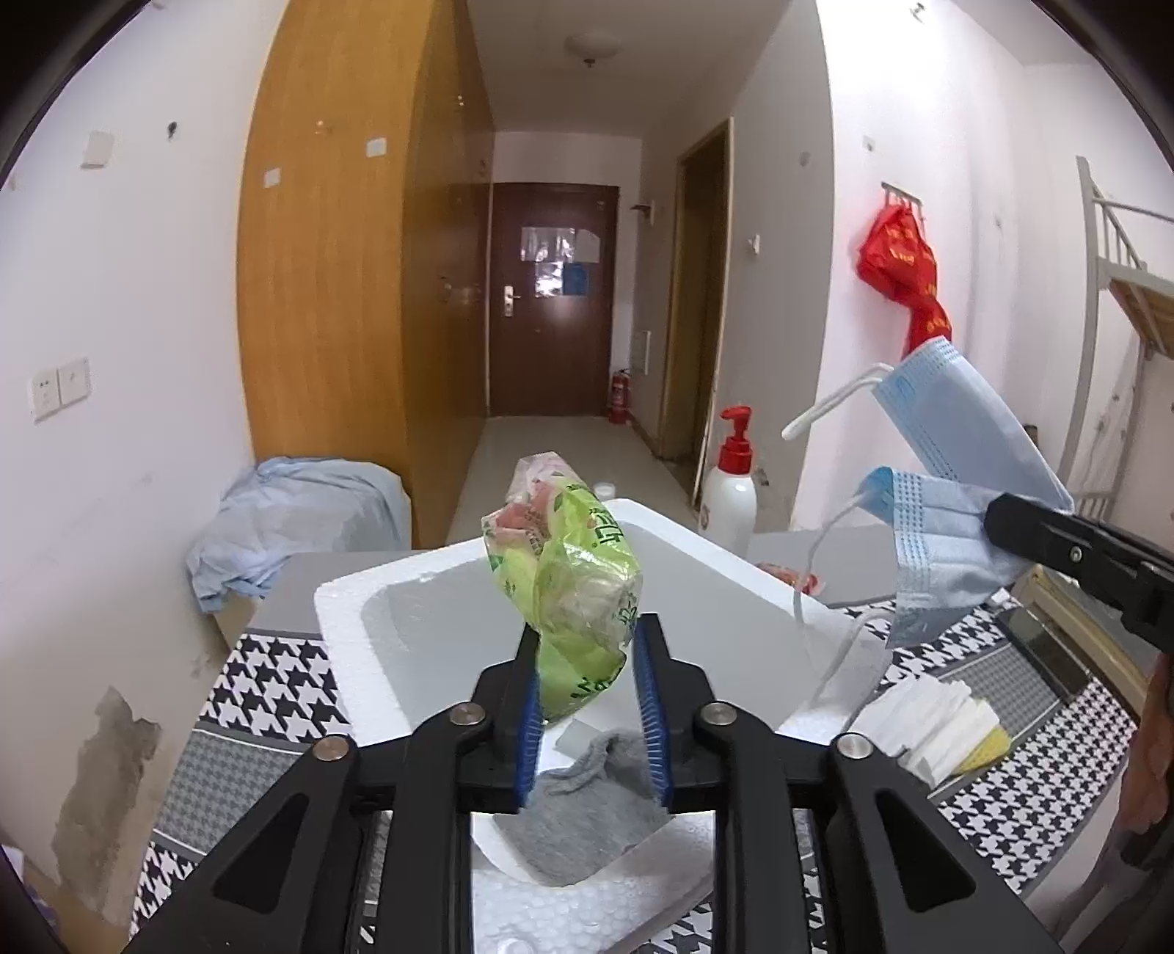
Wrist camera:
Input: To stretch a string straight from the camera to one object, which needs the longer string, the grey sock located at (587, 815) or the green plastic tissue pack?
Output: the grey sock
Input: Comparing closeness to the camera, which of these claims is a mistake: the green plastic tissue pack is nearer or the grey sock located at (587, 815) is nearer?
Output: the grey sock is nearer
